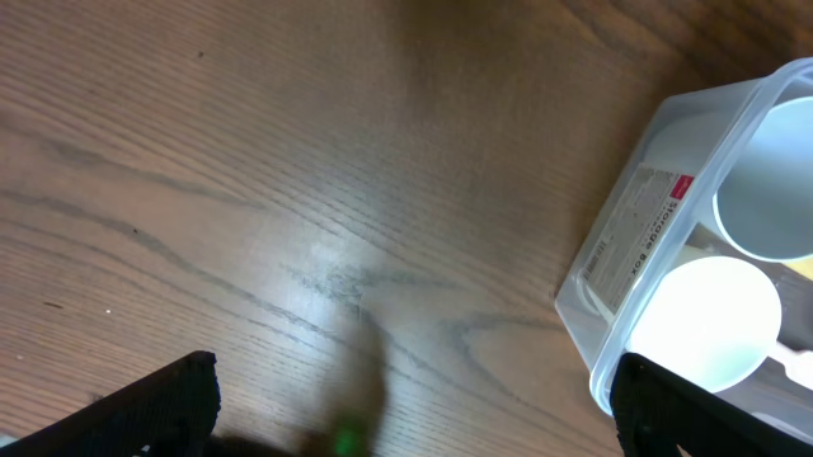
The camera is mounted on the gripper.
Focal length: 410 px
Distance from the jaw tips to the white plastic utensil near (789, 359) along the approach axis? A rough figure will do. About 6 in along the axis.
in the cam frame, jaws up or down toward the container near (706, 121) Head up to aim at the container near (706, 121).
Would you say the white plastic utensil near (789, 359) is left or right of the gripper? Hmm, right.
Tell me whether the jaws would still fall short of the container near (706, 121) once pushed 2.6 in along their axis. Yes or no? Yes.
